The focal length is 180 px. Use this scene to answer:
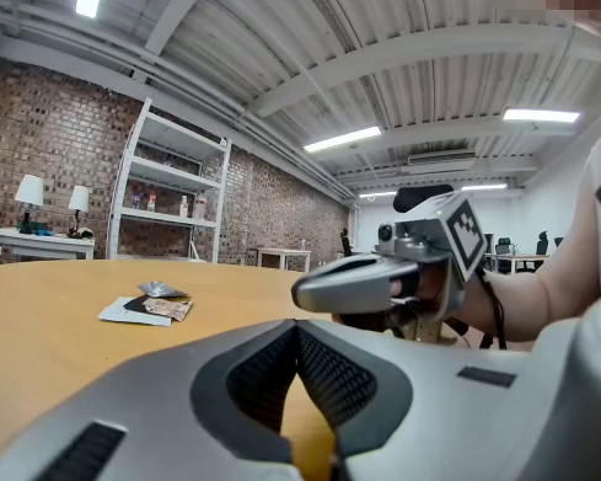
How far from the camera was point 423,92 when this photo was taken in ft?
6.090

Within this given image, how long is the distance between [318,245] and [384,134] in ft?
8.919

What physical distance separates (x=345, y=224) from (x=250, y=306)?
5.655m

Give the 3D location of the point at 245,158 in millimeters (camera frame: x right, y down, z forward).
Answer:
(-851, -1277, 2638)

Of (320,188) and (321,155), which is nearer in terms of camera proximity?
(321,155)

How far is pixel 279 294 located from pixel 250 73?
2574 mm

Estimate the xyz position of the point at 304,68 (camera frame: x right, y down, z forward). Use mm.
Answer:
(66, -1789, 1490)

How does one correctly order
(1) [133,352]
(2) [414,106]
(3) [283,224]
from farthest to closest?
(3) [283,224] > (2) [414,106] > (1) [133,352]

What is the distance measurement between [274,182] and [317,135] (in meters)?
1.197

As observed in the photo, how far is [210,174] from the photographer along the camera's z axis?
219.9 cm

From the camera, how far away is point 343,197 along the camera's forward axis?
5.183 metres

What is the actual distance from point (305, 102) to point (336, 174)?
2.636 metres

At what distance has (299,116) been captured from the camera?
101.61 inches

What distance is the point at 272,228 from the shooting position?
3.175 meters

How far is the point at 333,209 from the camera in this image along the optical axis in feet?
16.608

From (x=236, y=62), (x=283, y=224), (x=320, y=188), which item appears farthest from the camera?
(x=320, y=188)

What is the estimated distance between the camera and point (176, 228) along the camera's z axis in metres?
1.876

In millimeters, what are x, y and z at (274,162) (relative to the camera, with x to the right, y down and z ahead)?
(-456, -1395, 3149)

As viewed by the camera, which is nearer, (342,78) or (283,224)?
(342,78)

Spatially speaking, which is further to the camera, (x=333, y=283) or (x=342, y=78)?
(x=342, y=78)

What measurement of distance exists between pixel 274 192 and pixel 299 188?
764 millimetres

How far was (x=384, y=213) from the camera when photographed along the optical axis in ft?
15.470

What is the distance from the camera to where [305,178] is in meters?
3.923
